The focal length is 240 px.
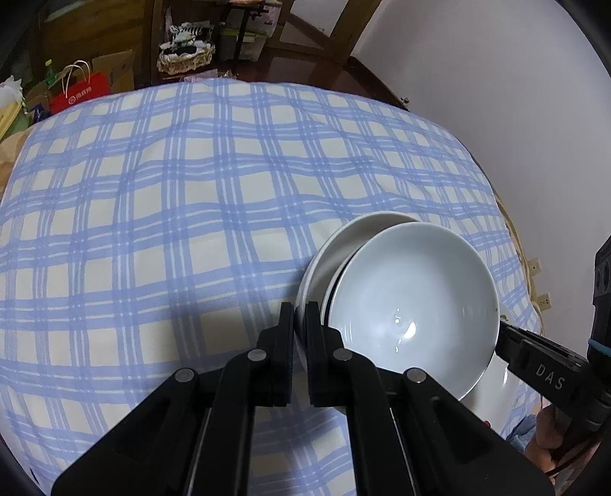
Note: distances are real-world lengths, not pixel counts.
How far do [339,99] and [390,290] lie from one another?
30.8cm

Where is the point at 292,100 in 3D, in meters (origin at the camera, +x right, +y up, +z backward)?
(-0.014, 0.202, -0.275)

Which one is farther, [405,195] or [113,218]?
[405,195]

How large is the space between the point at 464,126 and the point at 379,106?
1122mm

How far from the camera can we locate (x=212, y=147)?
0.206 m

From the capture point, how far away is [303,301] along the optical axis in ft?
0.400

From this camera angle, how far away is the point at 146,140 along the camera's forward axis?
0.618 ft

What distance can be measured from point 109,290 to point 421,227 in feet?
0.747

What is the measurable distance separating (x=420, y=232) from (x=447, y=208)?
0.219 metres

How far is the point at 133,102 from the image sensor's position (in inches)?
7.88

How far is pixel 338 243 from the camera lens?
14.2 cm

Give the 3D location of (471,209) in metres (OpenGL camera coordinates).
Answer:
(0.280, 0.065, -0.314)

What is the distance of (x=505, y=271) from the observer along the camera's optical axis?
0.295m

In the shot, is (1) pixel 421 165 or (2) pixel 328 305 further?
(1) pixel 421 165

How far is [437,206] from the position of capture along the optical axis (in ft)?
0.936

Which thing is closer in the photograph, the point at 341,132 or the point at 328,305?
the point at 328,305

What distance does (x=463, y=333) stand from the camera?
13.3cm

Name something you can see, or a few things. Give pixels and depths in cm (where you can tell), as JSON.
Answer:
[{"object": "plain white ceramic plate", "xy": [336, 244], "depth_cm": 14.2}, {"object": "red paper bag", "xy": [78, 92]}]
